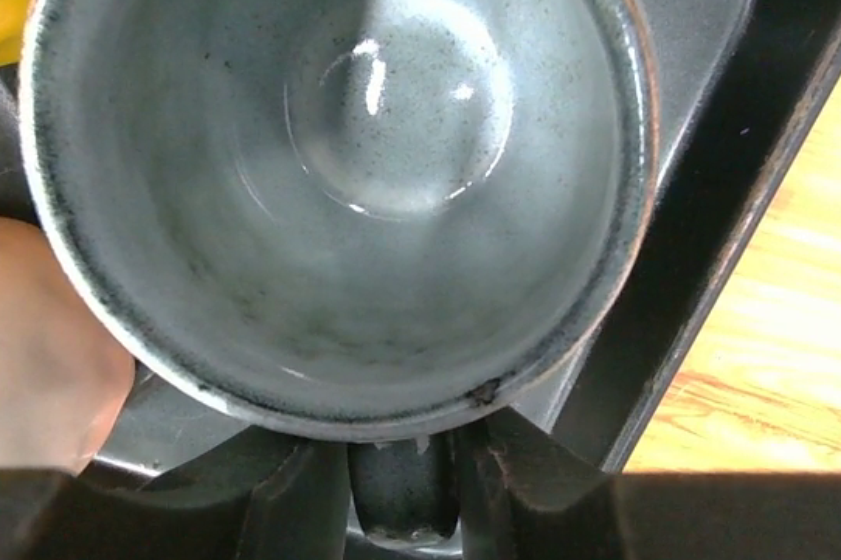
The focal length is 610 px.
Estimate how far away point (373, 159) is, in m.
0.128
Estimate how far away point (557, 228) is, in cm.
10.0
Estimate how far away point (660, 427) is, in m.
0.188
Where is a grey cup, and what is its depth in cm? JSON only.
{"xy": [340, 165], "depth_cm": 12.8}
